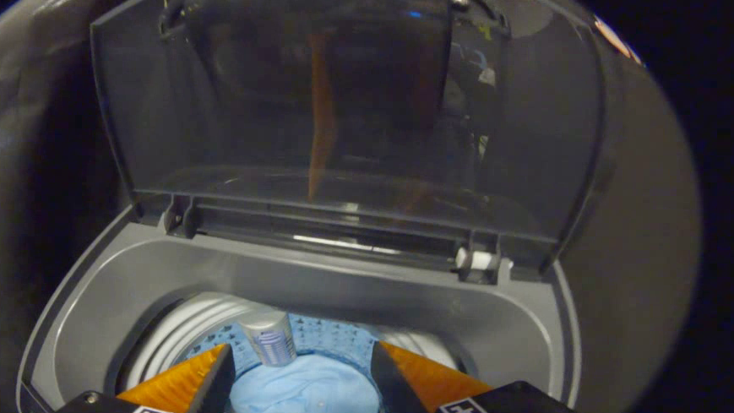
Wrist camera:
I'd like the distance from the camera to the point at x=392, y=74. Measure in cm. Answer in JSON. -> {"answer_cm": 14.6}
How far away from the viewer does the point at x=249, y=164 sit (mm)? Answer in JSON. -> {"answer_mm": 188}
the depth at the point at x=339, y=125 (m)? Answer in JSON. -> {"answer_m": 0.170}
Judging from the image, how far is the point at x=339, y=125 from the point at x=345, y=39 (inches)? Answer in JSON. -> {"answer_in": 2.6}
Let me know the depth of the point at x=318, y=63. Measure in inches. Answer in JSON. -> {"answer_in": 5.7}
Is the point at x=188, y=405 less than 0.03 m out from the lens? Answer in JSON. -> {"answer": false}
